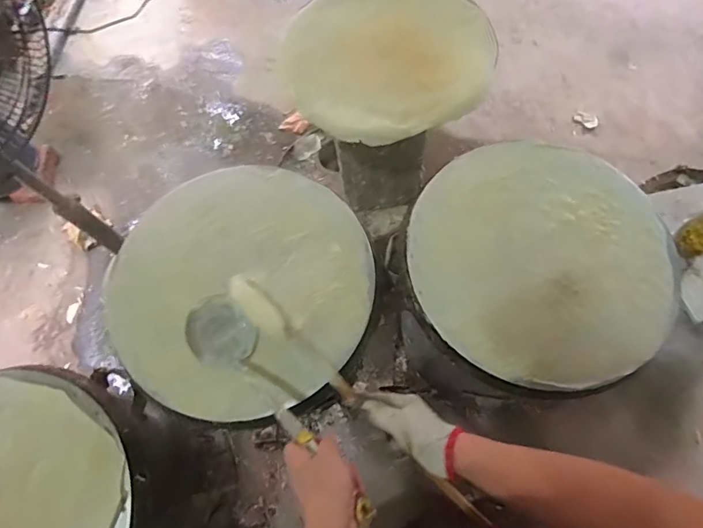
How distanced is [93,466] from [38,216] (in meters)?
1.478

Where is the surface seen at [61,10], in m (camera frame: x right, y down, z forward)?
(-1.398, -1.220, 2.150)

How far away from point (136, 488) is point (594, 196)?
2.539ft

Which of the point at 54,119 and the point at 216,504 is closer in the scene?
the point at 216,504

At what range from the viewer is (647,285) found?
2.058 ft

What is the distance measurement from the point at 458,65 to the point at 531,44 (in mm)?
1373

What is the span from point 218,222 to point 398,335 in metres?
0.588

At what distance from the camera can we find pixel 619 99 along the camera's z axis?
1.798m

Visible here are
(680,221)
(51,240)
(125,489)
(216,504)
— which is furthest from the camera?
(51,240)

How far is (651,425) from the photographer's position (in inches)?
53.71

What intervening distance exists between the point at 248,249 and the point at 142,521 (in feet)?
1.290

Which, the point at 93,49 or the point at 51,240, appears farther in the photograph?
the point at 93,49

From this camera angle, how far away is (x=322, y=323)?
0.628 meters

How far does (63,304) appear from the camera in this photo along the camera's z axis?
156.6 centimetres

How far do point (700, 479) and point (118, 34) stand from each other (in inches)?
110.29

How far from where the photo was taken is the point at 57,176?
1.713 metres

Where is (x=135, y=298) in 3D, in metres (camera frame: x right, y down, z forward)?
(-0.312, 0.050, 0.643)

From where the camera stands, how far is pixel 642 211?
68.3 centimetres

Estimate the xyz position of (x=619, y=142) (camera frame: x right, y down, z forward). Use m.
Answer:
(1.021, -0.463, 1.702)

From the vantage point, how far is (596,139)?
1726mm

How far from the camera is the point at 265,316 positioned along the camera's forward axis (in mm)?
617

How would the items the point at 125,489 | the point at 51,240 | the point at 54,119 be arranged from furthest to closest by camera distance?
the point at 54,119 → the point at 51,240 → the point at 125,489

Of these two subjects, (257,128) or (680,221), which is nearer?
(680,221)
